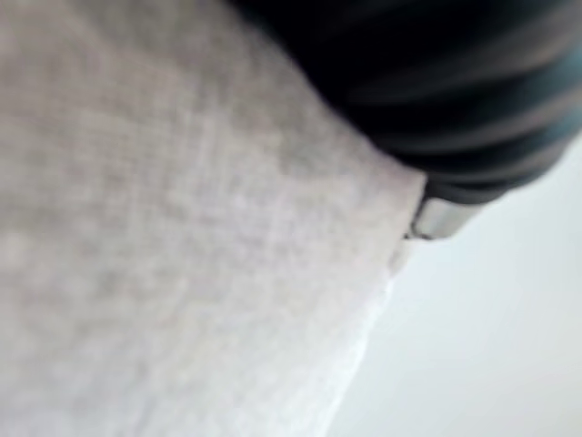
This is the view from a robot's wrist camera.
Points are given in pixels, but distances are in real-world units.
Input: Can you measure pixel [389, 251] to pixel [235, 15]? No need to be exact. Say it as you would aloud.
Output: three inches
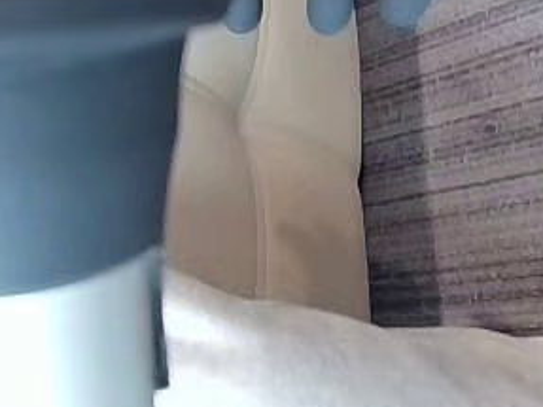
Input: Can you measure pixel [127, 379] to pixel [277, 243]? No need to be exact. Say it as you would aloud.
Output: twelve inches
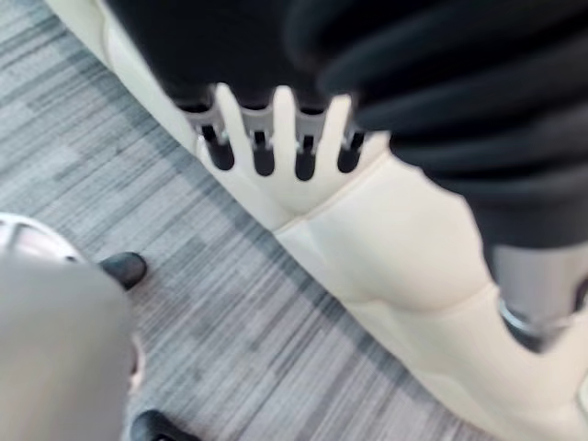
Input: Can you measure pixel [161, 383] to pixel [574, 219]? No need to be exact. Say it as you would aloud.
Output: twenty-five inches
